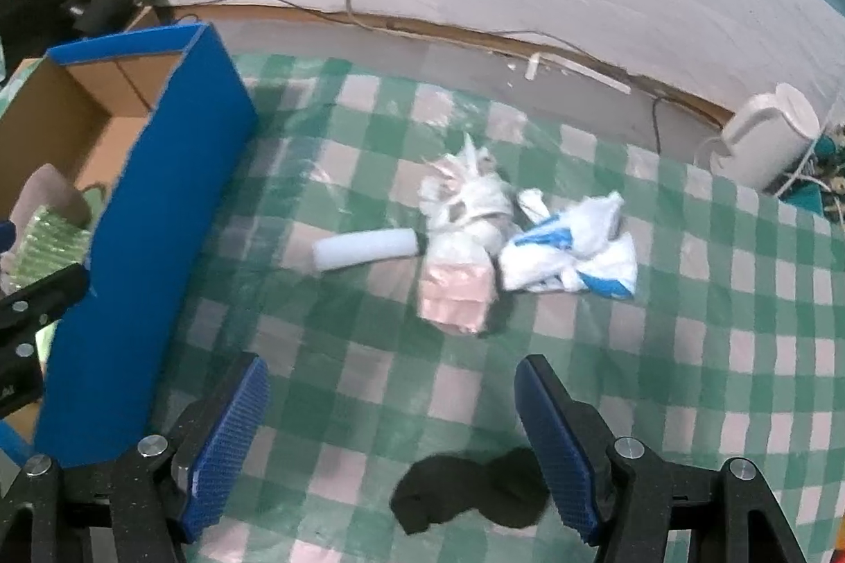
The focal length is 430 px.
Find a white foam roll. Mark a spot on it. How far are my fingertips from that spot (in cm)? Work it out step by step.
Where the fingertips would meet: pixel (394, 371), depth: about 12.9 cm
White foam roll: pixel (367, 247), depth: about 28.5 cm
Forward = object depth - fingertip depth = 28.5 - 12.9 = 15.6 cm
Right of the fingertips: about -1.6 cm
Down from the fingertips: about -4.0 cm
Distance = sqrt(forward^2 + right^2 + down^2) = sqrt(15.6^2 + (-1.6)^2 + (-4.0)^2) = 16.2 cm
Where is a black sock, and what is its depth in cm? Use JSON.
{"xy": [471, 489], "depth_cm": 21.8}
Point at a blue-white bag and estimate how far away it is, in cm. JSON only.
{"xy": [575, 247], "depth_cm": 25.2}
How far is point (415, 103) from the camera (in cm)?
32.4
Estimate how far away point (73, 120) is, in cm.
34.9
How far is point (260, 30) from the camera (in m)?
0.916
